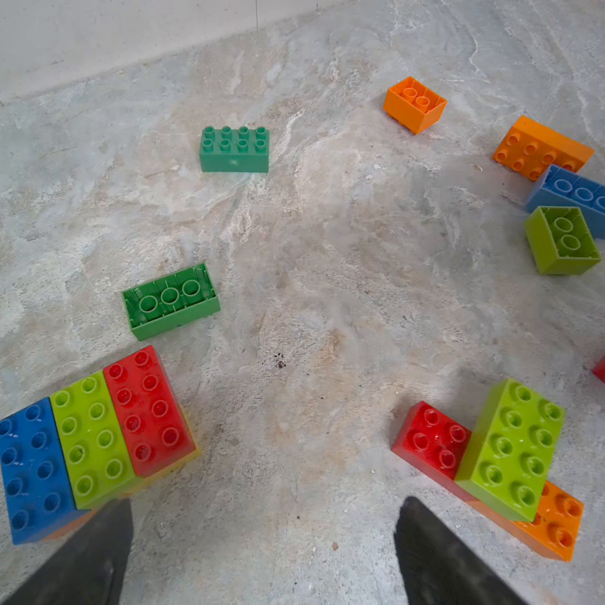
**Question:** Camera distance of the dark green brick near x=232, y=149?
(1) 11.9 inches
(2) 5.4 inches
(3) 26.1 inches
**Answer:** 1

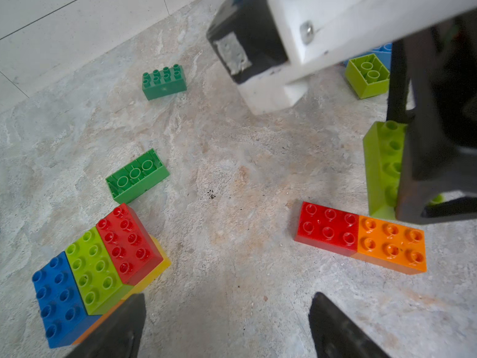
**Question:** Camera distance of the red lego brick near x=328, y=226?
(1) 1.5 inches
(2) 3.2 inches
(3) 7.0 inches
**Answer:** 3

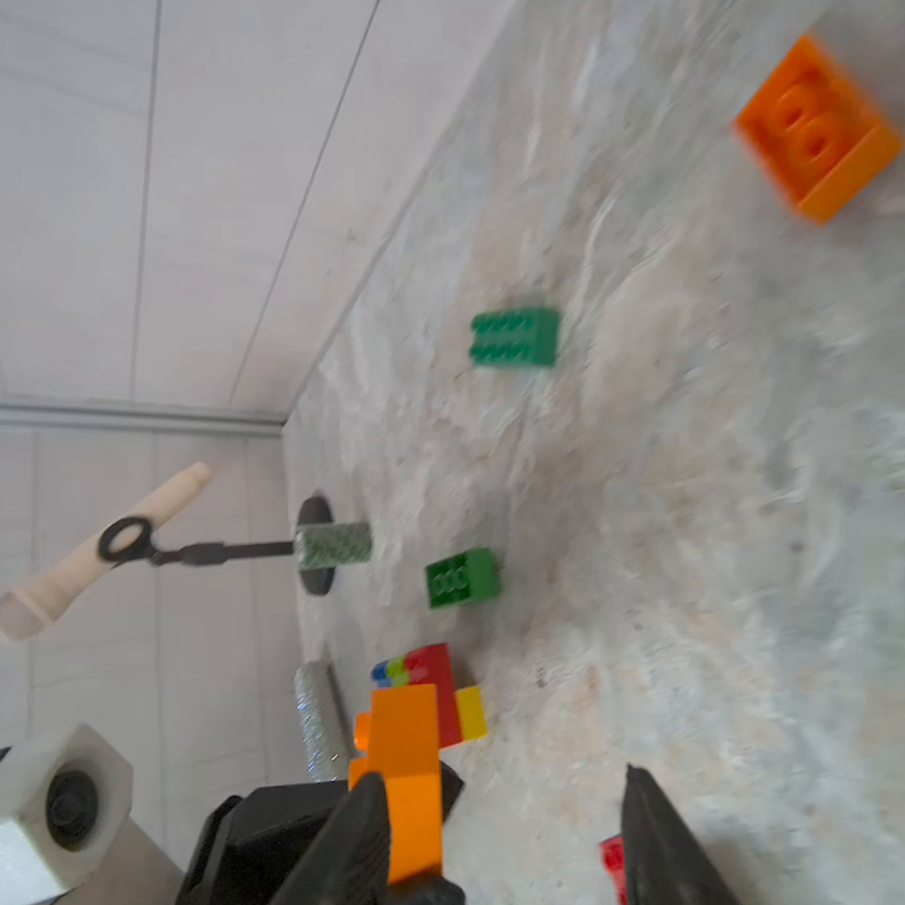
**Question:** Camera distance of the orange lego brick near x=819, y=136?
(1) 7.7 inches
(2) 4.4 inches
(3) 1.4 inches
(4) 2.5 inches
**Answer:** 1

